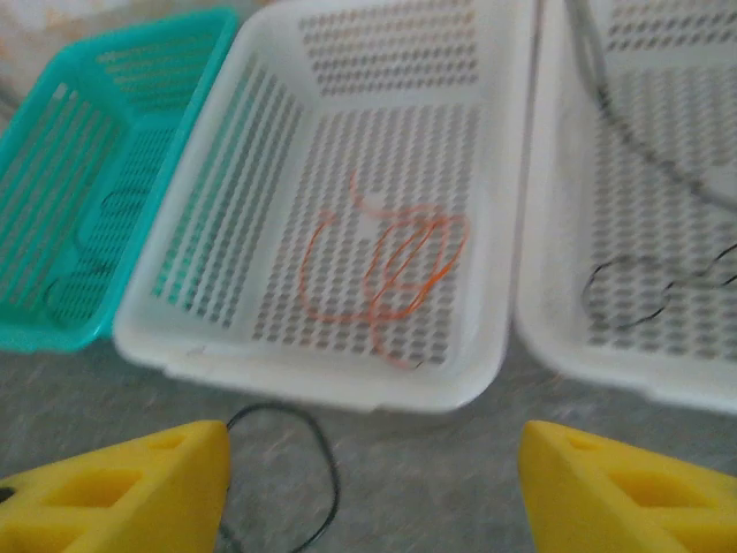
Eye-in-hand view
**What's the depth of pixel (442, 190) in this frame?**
0.401 meters.

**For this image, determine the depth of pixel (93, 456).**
0.073 meters.

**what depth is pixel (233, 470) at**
0.351 meters.

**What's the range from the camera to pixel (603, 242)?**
0.336 meters.

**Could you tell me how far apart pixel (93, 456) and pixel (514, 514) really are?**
0.281 meters.

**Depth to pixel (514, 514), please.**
0.285 meters.

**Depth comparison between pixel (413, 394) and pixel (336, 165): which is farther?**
Pixel (336, 165).

